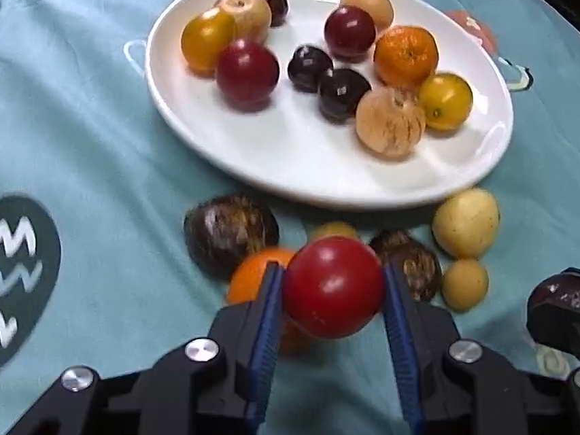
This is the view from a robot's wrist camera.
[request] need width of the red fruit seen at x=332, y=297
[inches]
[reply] 1.1 in
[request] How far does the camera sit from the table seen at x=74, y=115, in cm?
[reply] 23.4 cm
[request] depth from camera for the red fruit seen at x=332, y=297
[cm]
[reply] 10.5 cm
